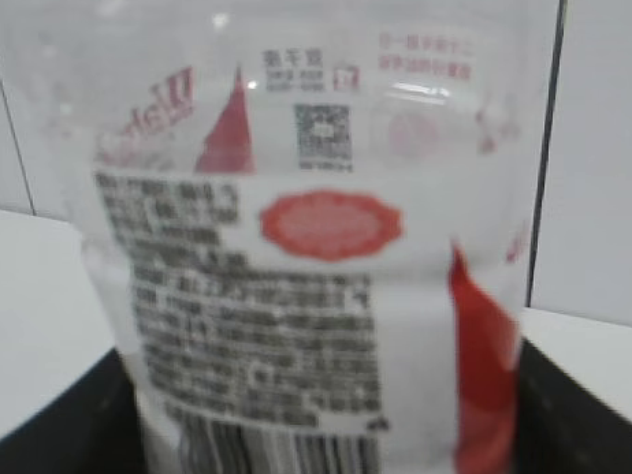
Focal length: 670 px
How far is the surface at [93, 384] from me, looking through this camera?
9.4 cm
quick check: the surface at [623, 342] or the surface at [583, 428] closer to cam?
the surface at [583, 428]
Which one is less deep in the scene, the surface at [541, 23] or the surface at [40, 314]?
the surface at [541, 23]
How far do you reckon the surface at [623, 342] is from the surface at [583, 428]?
34.8 cm
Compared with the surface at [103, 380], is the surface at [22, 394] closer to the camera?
no
